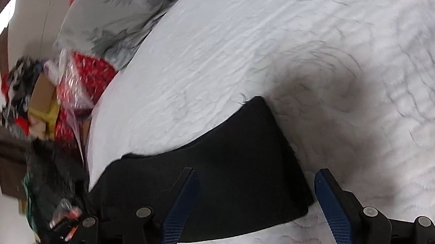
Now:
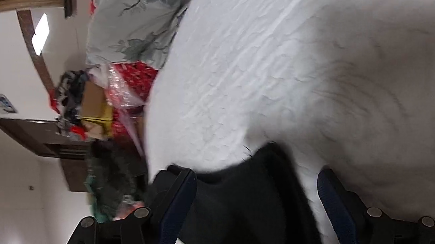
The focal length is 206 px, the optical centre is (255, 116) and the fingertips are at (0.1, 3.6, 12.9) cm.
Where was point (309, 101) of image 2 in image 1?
[290, 67]
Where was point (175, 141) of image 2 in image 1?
[136, 128]
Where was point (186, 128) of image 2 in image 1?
[154, 111]
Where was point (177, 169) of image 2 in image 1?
[136, 156]
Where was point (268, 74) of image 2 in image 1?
[256, 52]
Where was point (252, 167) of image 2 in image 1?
[246, 113]
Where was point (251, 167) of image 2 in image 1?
[245, 114]
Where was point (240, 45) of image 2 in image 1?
[229, 36]
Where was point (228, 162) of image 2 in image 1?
[203, 132]
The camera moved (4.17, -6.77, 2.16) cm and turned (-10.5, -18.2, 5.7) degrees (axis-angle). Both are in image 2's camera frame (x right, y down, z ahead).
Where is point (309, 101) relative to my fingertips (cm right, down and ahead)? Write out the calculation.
In image 1: (290, 67)
Lens distortion: small
With the camera's turn undone = (290, 67) rotated by (10.5, 18.2, -5.7) degrees = (361, 8)
Disparity in y = 8 − 101 = -93 px
Pixels from centre = 8 − 116 = -108 px
Depth = (focal length × move down − pixels from centre × move ahead) ÷ disparity = (206 × (-6.77) − (-108) × 2.16) ÷ (-93) = (-1394.62 − (-233.28)) ÷ (-93) = -1161.34 ÷ (-93) = 12.5 cm
Right of the camera ≈ 3.4 cm
Down from the camera ≈ -1.0 cm
From the fingertips = (right, down, depth) − fingertips = (3.4, -1.0, 12.5) − (0.1, 3.6, 12.9) = (3.3, -4.6, -0.4) cm
Between the fingers? no
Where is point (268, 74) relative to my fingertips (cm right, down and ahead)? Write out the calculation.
In image 1: (256, 52)
Lens distortion: small
With the camera's turn undone = (256, 52) rotated by (10.5, 18.2, -5.7) degrees = (317, -1)
Disparity in y = -1 − 74 = -75 px
Pixels from centre = -1 − 116 = -117 px
Depth = (focal length × move down − pixels from centre × move ahead) ÷ disparity = (206 × (-6.77) − (-117) × 2.16) ÷ (-75) = (-1394.62 − (-252.72)) ÷ (-75) = -1141.9 ÷ (-75) = 15.2 cm
Right of the camera = (x − centre x) × depth ÷ focal length = (268 − 255) × 15.2 ÷ 206 = 1.0 cm
Down from the camera = (y − centre y) × depth ÷ focal length = (74 − 116) × 15.2 ÷ 206 = -3.1 cm
From the fingertips = (right, down, depth) − fingertips = (1.0, -3.1, 15.2) − (0.1, 3.6, 12.9) = (0.9, -6.7, 2.3) cm
Between the fingers? no
